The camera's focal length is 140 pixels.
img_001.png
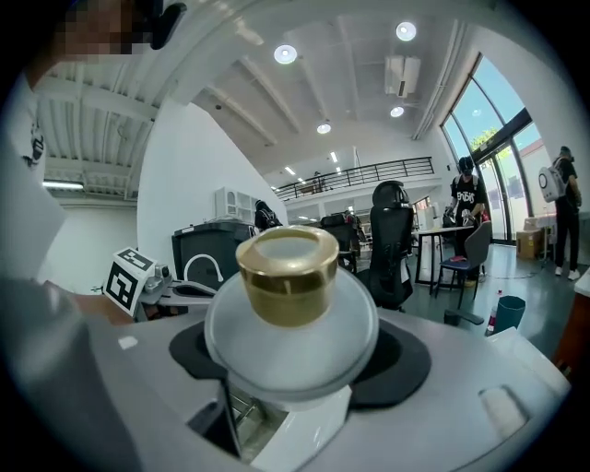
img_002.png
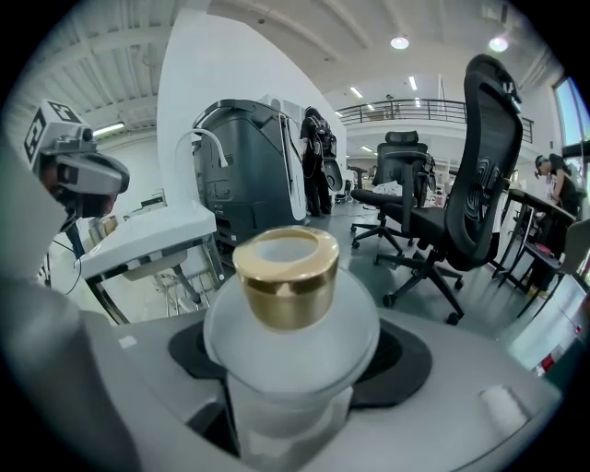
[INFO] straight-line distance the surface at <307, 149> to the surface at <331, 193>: 0.78 metres
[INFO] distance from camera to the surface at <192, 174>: 0.79 metres
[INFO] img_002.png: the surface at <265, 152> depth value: 0.69 metres
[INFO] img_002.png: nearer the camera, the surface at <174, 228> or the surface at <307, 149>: the surface at <174, 228>
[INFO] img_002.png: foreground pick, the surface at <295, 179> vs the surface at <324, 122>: the surface at <295, 179>
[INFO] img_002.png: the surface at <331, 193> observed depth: 2.07 metres
